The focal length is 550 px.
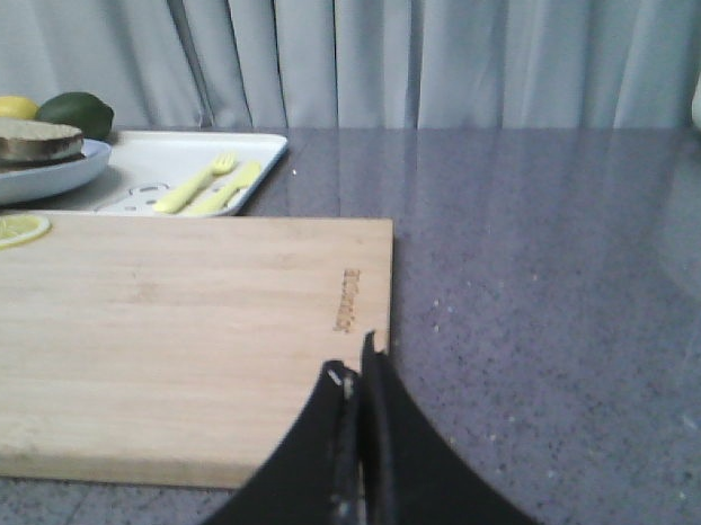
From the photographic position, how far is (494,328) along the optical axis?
12.29 inches

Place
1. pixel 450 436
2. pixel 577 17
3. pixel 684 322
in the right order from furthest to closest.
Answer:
pixel 577 17 → pixel 684 322 → pixel 450 436

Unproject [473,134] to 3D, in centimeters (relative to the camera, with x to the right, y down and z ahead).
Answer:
(15.8, -16.4, 70.9)

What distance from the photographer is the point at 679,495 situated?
0.213 metres

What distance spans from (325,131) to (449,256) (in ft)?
1.317

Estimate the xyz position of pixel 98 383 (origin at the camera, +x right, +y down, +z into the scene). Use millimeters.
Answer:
(-113, 54, 251)

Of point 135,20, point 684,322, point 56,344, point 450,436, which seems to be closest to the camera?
point 450,436

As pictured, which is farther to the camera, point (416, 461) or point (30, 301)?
point (30, 301)

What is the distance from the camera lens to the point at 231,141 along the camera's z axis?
66.8cm

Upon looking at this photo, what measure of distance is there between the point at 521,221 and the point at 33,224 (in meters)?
0.374

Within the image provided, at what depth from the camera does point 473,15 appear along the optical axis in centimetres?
66.9

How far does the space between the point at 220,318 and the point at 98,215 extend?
0.646 feet

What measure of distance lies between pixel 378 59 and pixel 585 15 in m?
0.251

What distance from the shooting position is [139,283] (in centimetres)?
33.3

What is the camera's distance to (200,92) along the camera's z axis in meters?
0.755

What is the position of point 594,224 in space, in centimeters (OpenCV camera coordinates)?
(19.4, -3.0, 44.4)

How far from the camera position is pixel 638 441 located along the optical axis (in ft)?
0.779

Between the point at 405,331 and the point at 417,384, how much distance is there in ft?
0.147

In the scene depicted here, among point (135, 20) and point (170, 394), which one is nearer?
point (170, 394)

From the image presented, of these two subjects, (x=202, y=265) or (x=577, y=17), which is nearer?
(x=202, y=265)

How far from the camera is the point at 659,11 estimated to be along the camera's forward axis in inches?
25.07

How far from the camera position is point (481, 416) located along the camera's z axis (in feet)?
0.824

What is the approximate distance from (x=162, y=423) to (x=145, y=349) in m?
0.056
